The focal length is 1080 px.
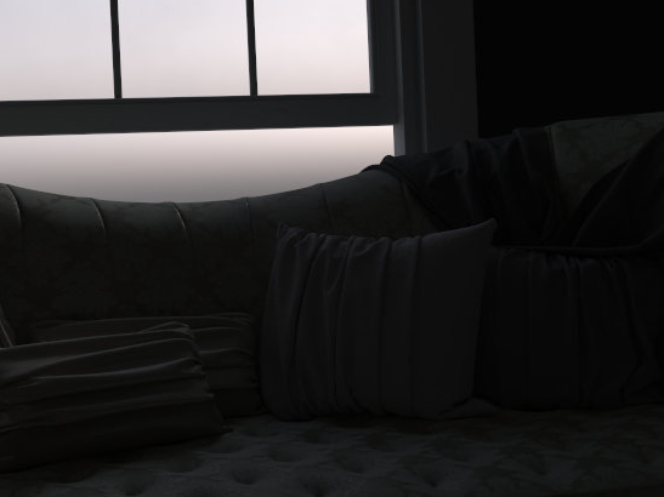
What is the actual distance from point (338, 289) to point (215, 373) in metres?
0.34

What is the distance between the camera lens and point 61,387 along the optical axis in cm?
206

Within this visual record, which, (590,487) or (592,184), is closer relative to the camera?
(590,487)

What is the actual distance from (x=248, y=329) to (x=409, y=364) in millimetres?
422

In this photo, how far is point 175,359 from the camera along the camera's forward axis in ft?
7.49

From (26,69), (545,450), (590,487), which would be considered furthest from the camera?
(26,69)

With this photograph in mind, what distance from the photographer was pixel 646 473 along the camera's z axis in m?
1.99

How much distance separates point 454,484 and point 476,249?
2.37 feet

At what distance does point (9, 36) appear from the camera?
314cm

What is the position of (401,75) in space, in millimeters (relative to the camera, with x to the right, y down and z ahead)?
(219, -550, 3441)

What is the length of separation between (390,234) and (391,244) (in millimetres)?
245

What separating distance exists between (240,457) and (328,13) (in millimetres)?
1797

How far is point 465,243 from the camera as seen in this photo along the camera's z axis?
8.23 feet

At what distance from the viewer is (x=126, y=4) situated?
3.25 metres

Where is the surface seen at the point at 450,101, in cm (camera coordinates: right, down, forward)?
(38, -47, 346)

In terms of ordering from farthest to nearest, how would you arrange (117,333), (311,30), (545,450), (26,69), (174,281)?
1. (311,30)
2. (26,69)
3. (174,281)
4. (117,333)
5. (545,450)

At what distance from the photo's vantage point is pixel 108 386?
6.94 feet

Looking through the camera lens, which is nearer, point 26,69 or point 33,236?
point 33,236

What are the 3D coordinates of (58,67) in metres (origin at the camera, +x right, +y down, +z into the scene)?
(-0.83, -0.55, 3.19)

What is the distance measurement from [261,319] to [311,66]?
1073 mm

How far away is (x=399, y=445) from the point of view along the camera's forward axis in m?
2.20

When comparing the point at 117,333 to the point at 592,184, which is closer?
the point at 117,333

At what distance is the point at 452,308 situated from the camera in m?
2.44
